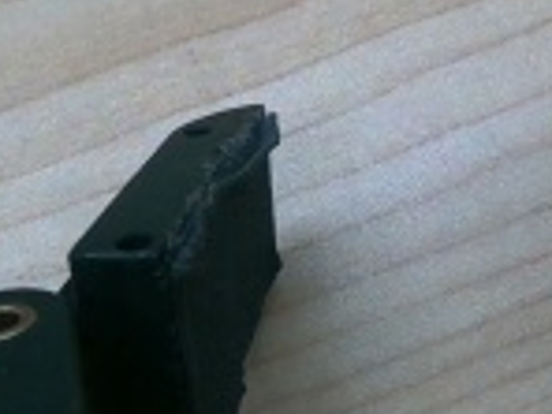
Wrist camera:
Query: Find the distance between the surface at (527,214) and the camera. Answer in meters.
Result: The estimated depth of the surface at (527,214) from the camera is 0.107 m.
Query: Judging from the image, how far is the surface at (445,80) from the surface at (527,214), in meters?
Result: A string stretched from the surface at (445,80) to the surface at (527,214) would measure 0.025 m.
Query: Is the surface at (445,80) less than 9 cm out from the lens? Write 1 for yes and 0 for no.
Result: 0
